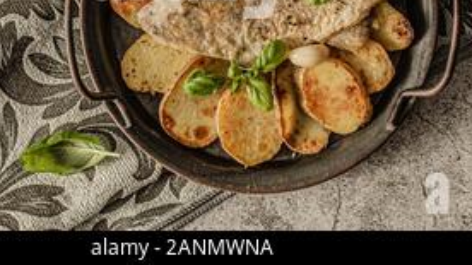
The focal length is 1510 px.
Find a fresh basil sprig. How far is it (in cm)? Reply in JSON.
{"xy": [243, 77], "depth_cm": 92.5}
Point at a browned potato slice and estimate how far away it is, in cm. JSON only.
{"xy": [192, 108], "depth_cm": 94.9}
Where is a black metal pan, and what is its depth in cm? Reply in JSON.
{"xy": [120, 35], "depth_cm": 97.4}
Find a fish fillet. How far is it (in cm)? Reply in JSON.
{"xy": [279, 23], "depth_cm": 92.7}
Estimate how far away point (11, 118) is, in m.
0.994
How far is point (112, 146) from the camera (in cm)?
99.2
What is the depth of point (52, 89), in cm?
99.4
